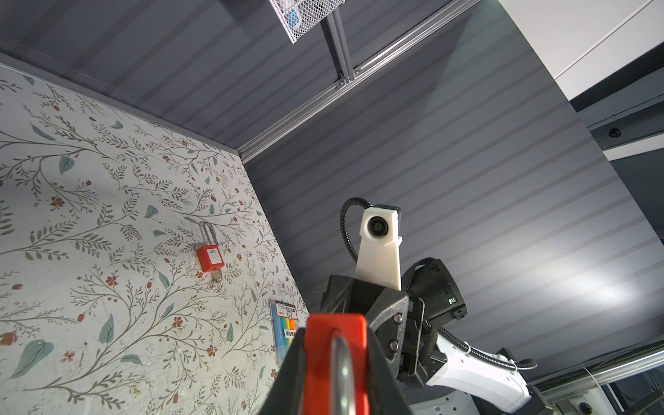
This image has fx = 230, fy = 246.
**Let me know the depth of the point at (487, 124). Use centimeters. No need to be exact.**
68 centimeters

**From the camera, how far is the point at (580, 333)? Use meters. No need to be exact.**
0.63 meters

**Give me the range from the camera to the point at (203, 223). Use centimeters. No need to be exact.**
51 centimeters

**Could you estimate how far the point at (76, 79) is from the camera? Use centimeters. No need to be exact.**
41 centimeters

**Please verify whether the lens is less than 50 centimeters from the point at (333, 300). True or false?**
true

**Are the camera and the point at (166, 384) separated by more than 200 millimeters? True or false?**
true

